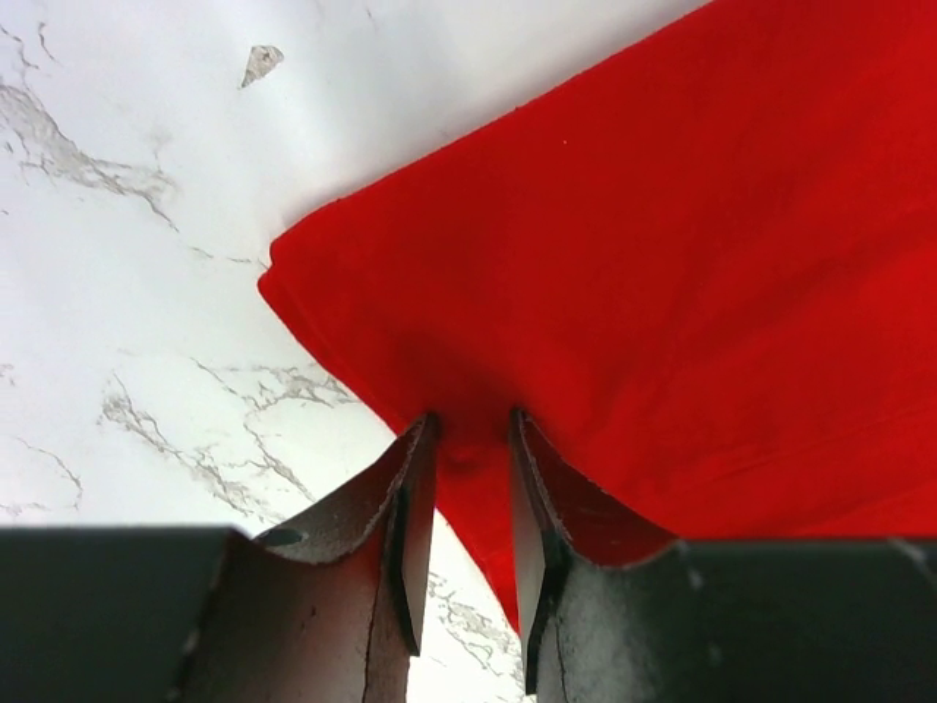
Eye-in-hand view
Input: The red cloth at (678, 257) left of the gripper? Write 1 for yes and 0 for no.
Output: 0
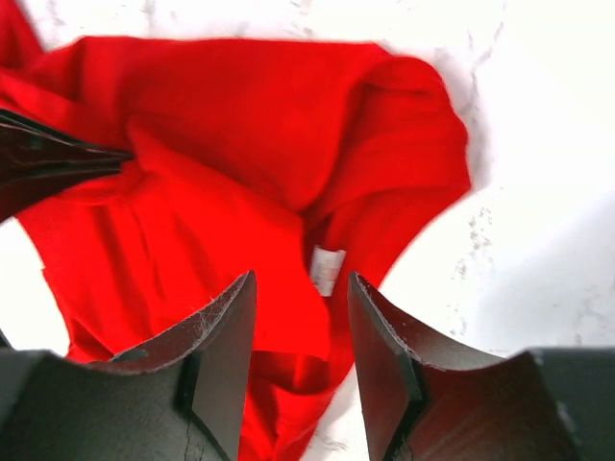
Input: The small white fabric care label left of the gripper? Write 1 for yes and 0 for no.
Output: 0
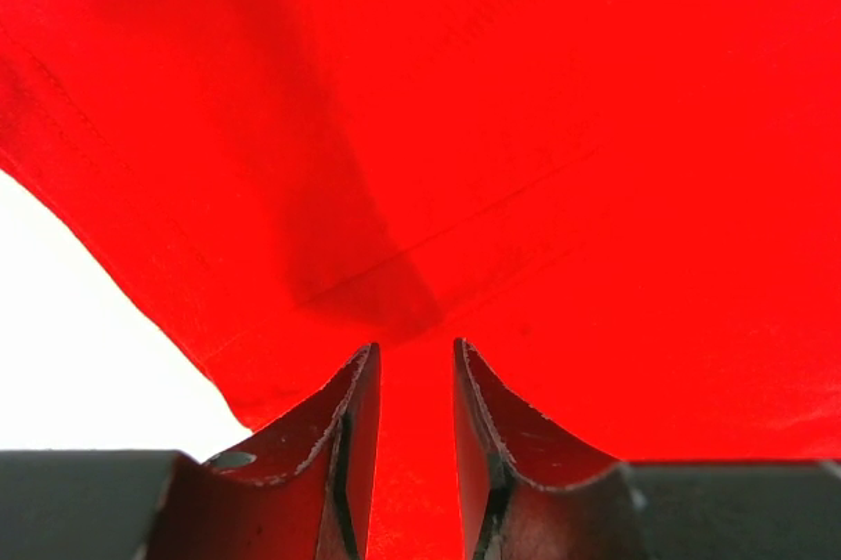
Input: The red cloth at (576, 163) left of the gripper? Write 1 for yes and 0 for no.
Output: 0
